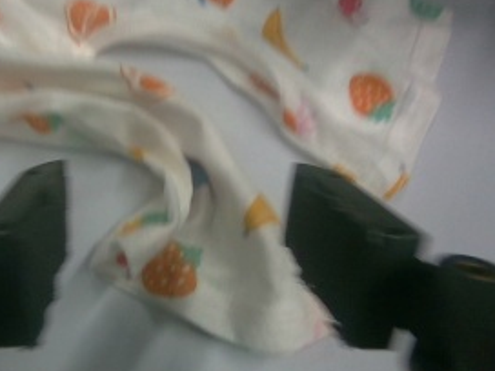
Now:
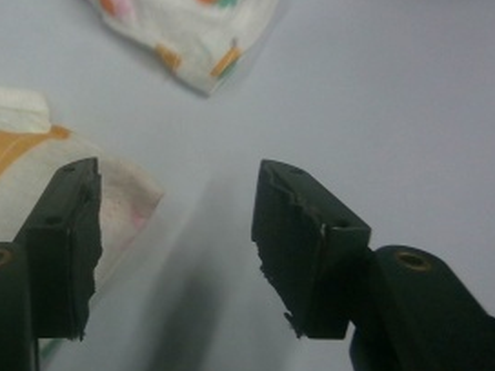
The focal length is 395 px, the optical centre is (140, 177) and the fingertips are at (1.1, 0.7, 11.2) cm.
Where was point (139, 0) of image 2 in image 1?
[320, 123]
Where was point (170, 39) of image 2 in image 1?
[347, 159]
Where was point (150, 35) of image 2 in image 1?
[329, 154]
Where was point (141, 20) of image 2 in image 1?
[321, 140]
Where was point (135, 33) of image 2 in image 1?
[314, 150]
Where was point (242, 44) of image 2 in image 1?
[408, 168]
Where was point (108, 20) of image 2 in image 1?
[287, 134]
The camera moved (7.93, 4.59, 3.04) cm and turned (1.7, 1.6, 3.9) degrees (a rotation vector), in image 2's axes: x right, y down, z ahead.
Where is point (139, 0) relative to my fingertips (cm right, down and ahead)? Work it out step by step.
Same point in image 1: (320, 123)
Lens distortion: small
Corrected for the turn = (320, 123) rotated by (-1.7, -1.6, -3.9) degrees = (303, 124)
Shift in x = 303 - 139 = 164 px
Pixels from centre = 303 - 140 = 163 px
Depth = (focal length * move right - pixels from centre * move ahead) / shift = (395 * 7.93 - 163 * 3.04) / 164 = (3132.35 - 495.52) / 164 = 2636.83 / 164 = 16.1 cm
Right of the camera = (x - centre x) * depth / focal length = (139 - 140) * 16.1 / 395 = 0.0 cm
Down from the camera = (y - centre y) * depth / focal length = (0 - 177) * 16.1 / 395 = -7.2 cm
Offset = (right, down, depth) - fingertips = (0.0, -7.2, 16.1) - (1.1, 0.7, 11.2) = (-1.1, -7.9, 4.9) cm
Is that point where the fingertips would close? no
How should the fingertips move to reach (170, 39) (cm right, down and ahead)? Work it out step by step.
Same point in image 1: (347, 159)
Lens distortion: small
Corrected for the turn = (347, 159) rotated by (-1.7, -1.6, -3.9) degrees = (332, 157)
Shift in x = 332 - 170 = 162 px
Pixels from centre = 332 - 140 = 192 px
Depth = (focal length * move right - pixels from centre * move ahead) / shift = (395 * 7.93 - 192 * 3.04) / 162 = (3132.35 - 583.68) / 162 = 2548.67 / 162 = 15.7 cm
Right of the camera = (x - centre x) * depth / focal length = (170 - 140) * 15.7 / 395 = 1.2 cm
Down from the camera = (y - centre y) * depth / focal length = (39 - 177) * 15.7 / 395 = -5.5 cm
Offset = (right, down, depth) - fingertips = (1.2, -5.5, 15.7) - (1.1, 0.7, 11.2) = (0.1, -6.2, 4.5) cm
Is that point where the fingertips would close? no
